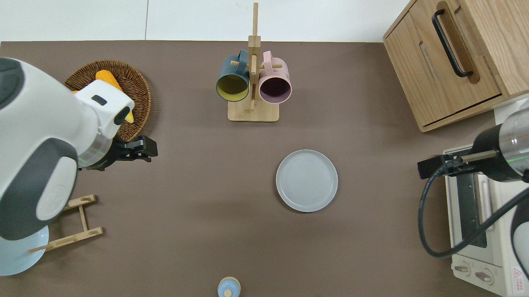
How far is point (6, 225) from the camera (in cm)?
26.5
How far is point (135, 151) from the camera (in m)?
0.525
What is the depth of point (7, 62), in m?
0.261
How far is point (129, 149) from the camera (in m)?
0.492
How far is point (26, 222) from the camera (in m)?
0.277
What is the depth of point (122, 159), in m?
0.500
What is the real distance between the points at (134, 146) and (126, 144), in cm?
1.5
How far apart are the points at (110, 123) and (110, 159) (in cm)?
7.7
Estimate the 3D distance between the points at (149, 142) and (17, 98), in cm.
26.6
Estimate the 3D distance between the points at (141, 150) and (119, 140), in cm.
4.3
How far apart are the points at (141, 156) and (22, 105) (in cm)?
27.8
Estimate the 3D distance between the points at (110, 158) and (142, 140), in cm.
6.3
